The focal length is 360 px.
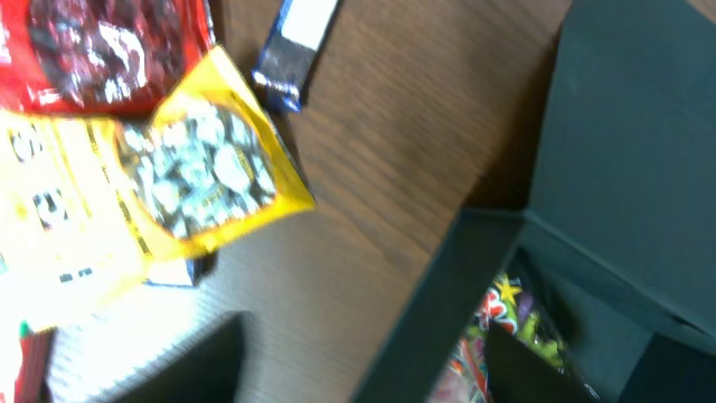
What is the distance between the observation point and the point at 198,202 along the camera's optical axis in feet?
0.666

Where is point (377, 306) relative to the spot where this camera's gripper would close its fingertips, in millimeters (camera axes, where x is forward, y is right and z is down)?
(168, 13, 42)

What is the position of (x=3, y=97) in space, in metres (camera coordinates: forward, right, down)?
(0.186, -0.184, -0.054)

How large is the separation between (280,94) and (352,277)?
5.28 inches

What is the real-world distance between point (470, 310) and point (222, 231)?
0.147 m

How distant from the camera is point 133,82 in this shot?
0.202m

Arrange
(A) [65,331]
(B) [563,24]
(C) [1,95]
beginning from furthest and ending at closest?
(B) [563,24] → (A) [65,331] → (C) [1,95]

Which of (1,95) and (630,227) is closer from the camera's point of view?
(1,95)

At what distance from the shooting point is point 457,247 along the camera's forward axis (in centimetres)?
24.8

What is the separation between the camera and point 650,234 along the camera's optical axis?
8.66 inches

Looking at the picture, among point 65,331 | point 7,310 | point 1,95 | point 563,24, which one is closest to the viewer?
point 1,95

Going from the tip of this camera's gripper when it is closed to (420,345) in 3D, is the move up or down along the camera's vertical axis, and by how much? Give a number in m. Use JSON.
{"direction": "down", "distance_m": 0.055}

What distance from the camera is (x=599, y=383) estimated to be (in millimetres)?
290

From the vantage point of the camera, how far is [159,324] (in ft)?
0.794

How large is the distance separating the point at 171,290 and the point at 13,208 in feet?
0.312

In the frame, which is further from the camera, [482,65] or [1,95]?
[482,65]

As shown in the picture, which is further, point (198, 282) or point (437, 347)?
point (198, 282)

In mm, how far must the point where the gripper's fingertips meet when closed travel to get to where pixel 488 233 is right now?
148

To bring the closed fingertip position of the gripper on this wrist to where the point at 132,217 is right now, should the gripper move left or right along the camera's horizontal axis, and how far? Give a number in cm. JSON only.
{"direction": "left", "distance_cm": 11.7}

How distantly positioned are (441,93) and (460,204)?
0.270 ft

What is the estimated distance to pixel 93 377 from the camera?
0.779 ft

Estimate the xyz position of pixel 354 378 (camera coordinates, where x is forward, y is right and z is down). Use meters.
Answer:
(0.263, -0.005, 0.128)

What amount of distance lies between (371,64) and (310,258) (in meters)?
0.143

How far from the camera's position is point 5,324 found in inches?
8.28

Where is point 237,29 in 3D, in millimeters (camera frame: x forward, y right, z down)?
(242, -83, -116)

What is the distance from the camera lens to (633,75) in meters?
0.284

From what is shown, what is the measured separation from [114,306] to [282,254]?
0.374 ft
